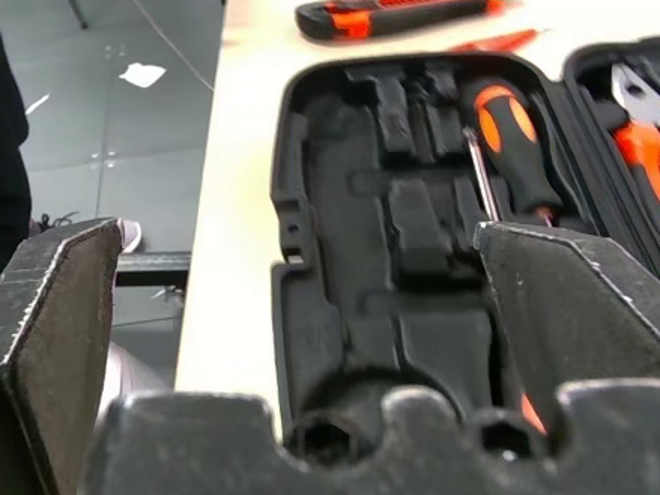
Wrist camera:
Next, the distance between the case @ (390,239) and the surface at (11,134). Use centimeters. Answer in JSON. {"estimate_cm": 44.3}
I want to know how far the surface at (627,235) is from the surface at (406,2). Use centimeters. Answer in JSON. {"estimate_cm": 22.2}
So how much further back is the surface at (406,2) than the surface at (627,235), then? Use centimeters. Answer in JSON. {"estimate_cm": 13.9}
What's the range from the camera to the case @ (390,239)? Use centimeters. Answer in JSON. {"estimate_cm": 27.4}
